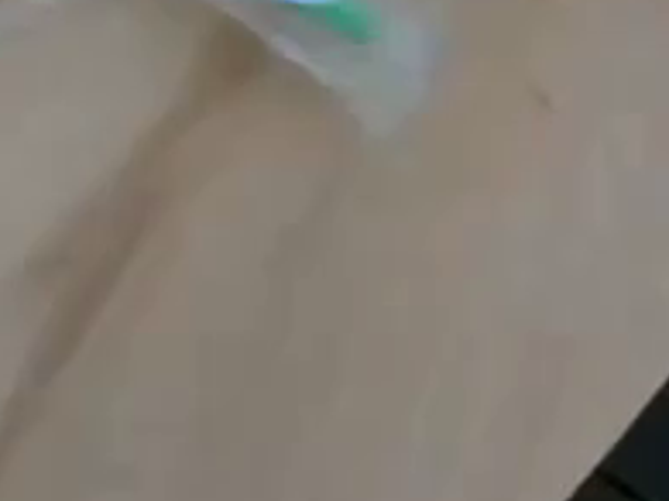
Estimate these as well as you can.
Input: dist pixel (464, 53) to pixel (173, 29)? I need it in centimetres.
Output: Roughly 5.9 cm.
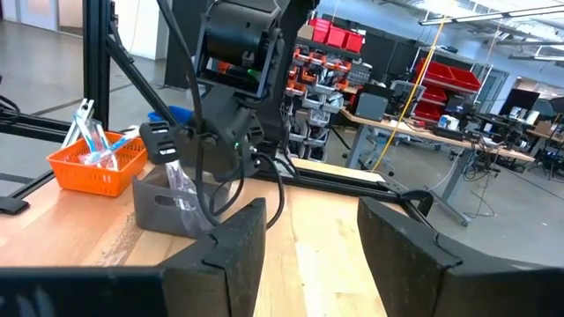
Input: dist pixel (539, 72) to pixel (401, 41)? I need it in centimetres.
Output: Roughly 239.2 cm.
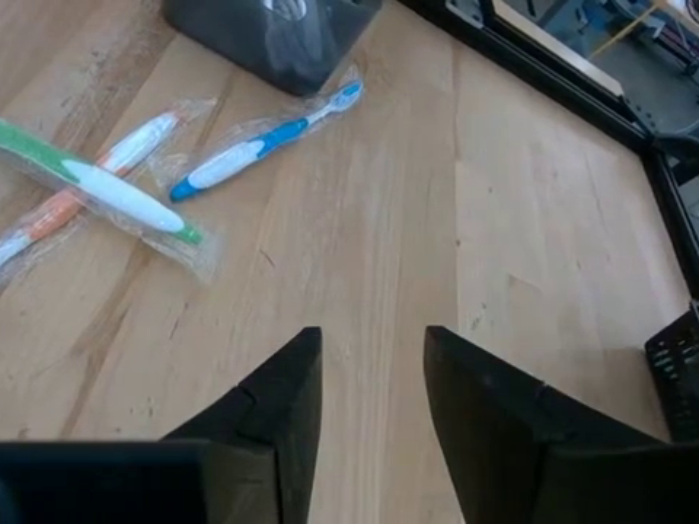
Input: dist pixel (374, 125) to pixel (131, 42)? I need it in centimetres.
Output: Roughly 18.1 cm.
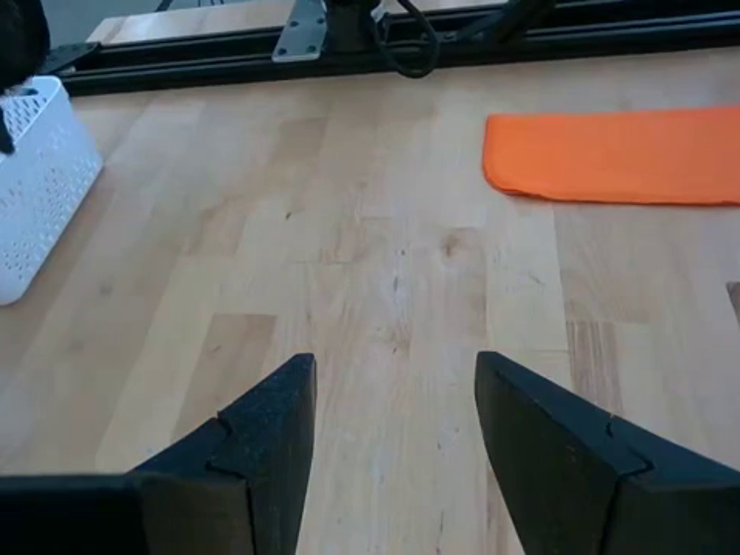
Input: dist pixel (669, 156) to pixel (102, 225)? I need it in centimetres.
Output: Roughly 45.7 cm.
